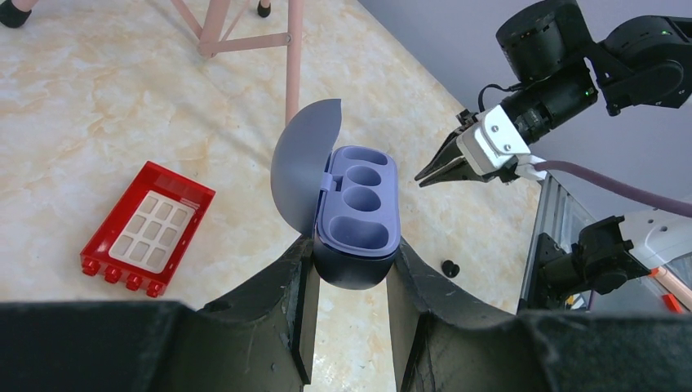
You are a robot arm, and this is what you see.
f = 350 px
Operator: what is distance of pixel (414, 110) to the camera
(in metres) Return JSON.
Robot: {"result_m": 0.648}
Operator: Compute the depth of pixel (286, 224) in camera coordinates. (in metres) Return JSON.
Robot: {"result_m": 0.393}
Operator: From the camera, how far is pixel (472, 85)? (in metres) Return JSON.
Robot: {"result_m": 0.786}
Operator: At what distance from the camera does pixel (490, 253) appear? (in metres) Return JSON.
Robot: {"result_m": 0.561}
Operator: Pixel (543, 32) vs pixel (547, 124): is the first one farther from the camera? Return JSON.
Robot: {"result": false}
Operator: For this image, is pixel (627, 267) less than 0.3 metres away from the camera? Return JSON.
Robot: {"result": false}
